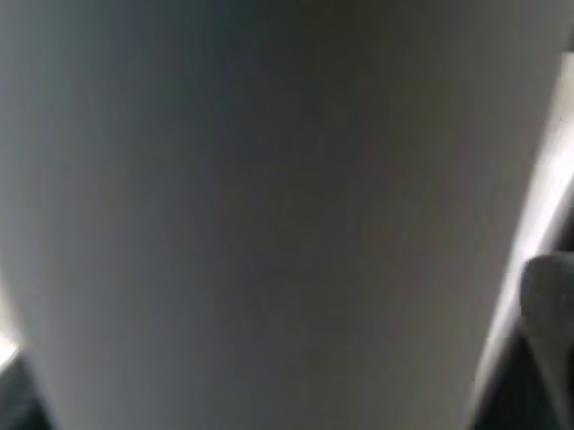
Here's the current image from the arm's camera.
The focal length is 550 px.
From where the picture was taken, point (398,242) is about 4.6 cm away.
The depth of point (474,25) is 4.0 cm.
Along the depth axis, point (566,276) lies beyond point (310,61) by 4.2 cm.
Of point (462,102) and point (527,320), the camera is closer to point (462,102).
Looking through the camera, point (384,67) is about 3.9 cm away.
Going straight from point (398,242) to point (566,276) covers 4.8 cm.
